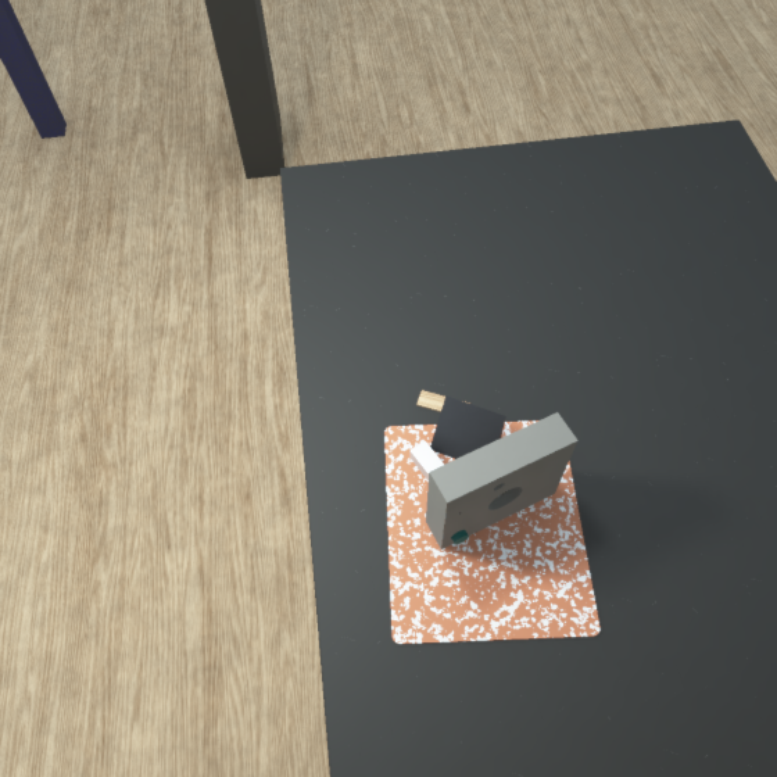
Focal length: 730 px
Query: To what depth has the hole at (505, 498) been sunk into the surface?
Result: 14 millimetres
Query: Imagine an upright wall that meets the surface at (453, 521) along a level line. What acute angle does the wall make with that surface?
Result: 0 deg
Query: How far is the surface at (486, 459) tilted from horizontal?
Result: 0 deg
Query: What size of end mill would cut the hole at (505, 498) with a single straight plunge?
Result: 50 millimetres
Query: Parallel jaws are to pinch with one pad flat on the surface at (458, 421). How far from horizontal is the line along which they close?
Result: 46 deg
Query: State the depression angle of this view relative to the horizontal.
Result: 58 deg
